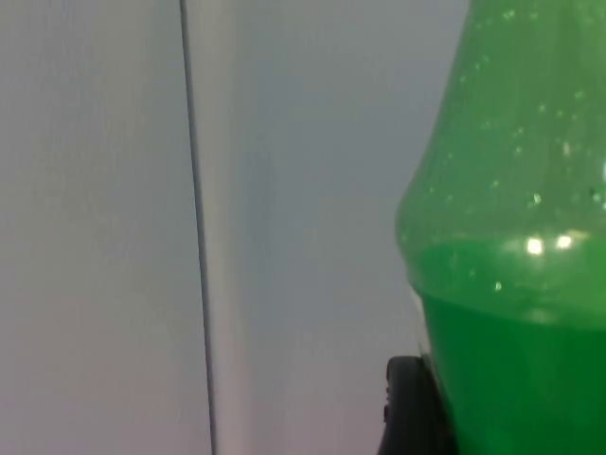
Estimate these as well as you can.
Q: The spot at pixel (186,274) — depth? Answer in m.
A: 0.228
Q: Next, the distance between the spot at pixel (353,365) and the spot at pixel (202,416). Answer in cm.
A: 7.8
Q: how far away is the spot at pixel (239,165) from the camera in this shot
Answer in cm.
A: 23.1
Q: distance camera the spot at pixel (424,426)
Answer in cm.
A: 8.3
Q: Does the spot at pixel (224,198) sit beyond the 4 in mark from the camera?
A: Yep
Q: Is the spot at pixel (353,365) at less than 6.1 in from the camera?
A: Nope
